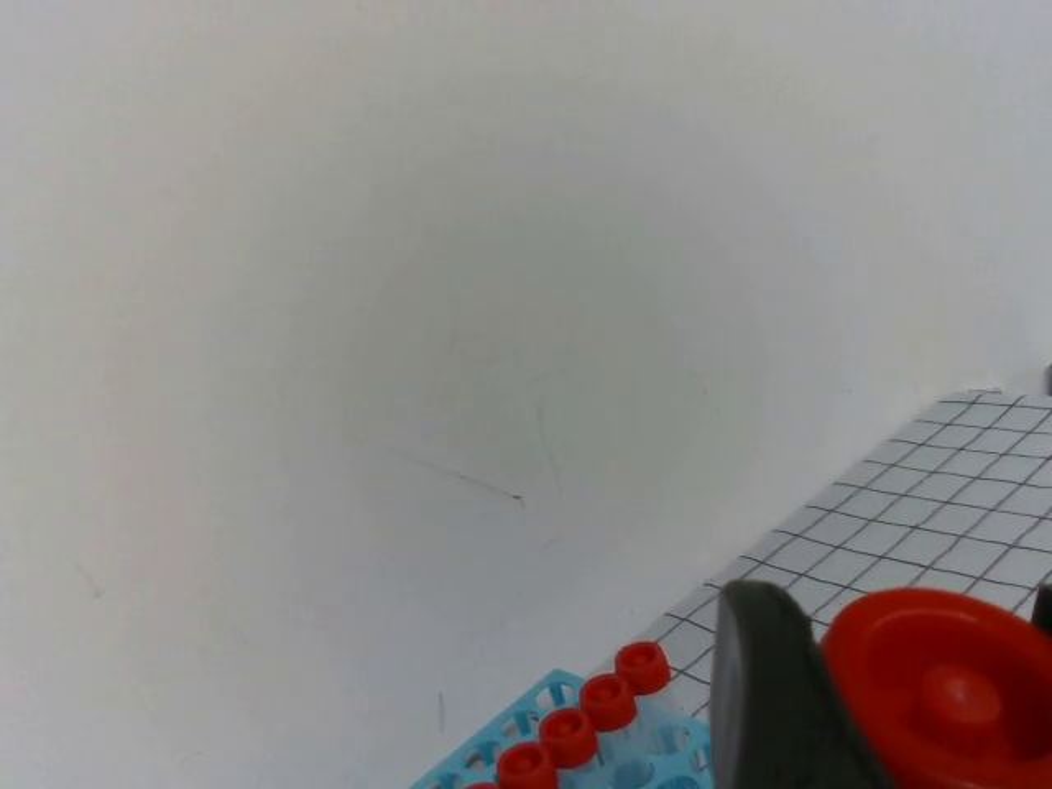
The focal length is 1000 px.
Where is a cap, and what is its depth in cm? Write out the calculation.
Location: (641, 661)
Endpoints: (634, 643), (651, 693)
Span in pixels = sqrt((651 - 634)^2 + (693 - 643)^2) = 53 px
Physical span: about 3.0 cm
Distance = focal length * physical span / span in pixels = 1000 * 3.0 / 53 = 56.6 cm
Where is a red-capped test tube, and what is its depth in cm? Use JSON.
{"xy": [609, 702], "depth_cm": 53.1}
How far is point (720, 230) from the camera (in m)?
0.78
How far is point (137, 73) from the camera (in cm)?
49.6
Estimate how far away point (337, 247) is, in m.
0.58
